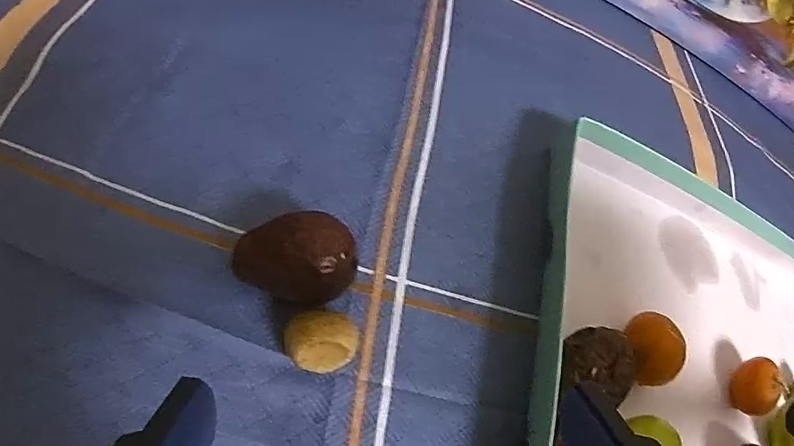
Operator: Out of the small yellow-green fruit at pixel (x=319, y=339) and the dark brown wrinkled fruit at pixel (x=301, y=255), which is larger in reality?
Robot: The dark brown wrinkled fruit
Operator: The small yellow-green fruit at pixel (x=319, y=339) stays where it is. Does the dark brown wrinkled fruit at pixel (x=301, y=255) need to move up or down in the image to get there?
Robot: Down
